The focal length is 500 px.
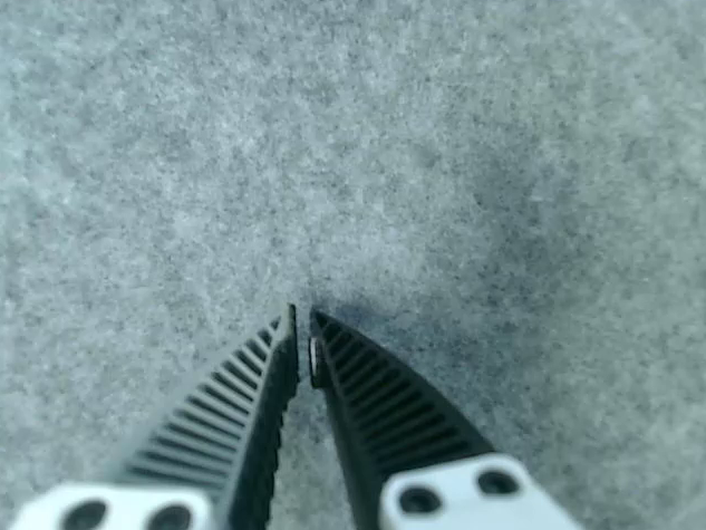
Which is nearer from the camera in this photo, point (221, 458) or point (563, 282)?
point (221, 458)

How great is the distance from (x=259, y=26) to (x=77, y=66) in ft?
0.14

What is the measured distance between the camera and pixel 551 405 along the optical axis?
138 millimetres

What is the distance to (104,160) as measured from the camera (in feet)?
0.40

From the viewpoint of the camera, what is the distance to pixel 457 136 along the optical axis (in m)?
0.13

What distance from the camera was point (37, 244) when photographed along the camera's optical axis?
121 mm

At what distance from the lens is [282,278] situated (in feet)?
0.42

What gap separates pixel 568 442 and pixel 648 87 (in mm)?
98

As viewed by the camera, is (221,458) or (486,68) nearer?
(221,458)

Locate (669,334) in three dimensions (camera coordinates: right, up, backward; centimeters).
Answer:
(8.8, -1.9, -14.0)

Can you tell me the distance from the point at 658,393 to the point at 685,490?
0.101 ft

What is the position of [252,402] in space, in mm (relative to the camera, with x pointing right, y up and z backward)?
(-19, -26, -94)

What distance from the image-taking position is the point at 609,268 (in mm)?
137

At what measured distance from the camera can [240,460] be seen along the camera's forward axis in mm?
81

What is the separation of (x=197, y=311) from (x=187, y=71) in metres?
0.06

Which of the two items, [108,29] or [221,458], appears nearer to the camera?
[221,458]

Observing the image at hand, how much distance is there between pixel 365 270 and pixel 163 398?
0.06m

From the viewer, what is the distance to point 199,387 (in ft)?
0.32

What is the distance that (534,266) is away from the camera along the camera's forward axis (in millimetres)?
135

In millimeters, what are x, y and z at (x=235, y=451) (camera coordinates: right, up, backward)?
(-19, -31, -83)

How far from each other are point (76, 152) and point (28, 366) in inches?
2.10
